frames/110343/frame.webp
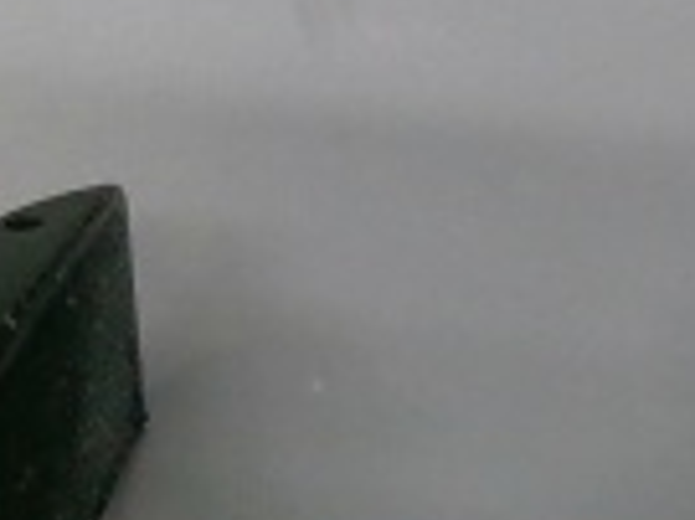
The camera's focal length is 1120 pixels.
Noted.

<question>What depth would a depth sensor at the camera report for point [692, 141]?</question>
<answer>About 11.8cm</answer>
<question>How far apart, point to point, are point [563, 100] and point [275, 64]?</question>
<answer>About 3.2cm</answer>
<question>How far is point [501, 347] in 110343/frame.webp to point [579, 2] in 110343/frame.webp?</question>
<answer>About 4.3cm</answer>
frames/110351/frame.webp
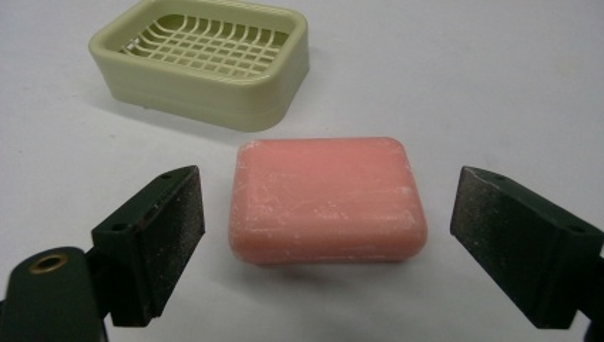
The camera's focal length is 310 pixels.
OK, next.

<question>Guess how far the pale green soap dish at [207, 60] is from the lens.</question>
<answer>About 19.6cm</answer>
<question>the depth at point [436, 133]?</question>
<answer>About 18.1cm</answer>
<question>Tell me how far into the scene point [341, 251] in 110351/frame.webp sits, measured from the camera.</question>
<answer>About 11.7cm</answer>
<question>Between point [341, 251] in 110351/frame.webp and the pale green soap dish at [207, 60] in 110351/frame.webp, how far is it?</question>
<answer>About 14.8cm</answer>
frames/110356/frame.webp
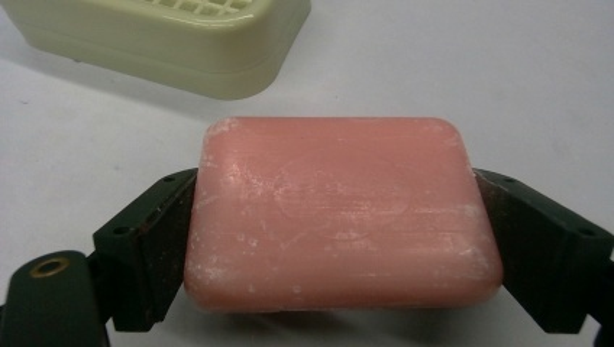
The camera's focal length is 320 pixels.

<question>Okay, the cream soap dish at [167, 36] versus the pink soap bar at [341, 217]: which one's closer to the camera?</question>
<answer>The pink soap bar</answer>
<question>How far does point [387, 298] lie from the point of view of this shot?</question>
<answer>About 6.3cm</answer>
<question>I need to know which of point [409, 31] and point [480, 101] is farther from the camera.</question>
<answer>Point [409, 31]</answer>
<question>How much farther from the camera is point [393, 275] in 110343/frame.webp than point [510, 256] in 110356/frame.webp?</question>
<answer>3.9cm</answer>
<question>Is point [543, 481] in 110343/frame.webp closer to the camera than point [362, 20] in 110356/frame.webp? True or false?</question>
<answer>True</answer>
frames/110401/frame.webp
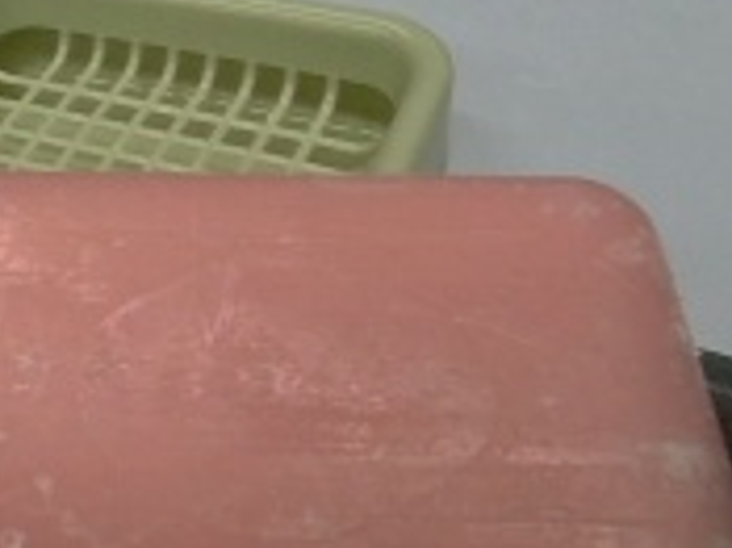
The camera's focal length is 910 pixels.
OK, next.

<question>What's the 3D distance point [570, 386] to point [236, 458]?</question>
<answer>About 2.8cm</answer>
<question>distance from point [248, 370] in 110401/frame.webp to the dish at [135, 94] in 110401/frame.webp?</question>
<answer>About 15.7cm</answer>
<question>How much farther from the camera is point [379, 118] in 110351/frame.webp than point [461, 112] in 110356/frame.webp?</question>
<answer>5.6cm</answer>
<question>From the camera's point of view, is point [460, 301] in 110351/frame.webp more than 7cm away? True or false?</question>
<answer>True</answer>
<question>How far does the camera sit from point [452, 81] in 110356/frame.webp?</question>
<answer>About 14.0cm</answer>
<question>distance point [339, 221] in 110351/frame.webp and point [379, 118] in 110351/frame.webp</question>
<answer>About 9.5cm</answer>
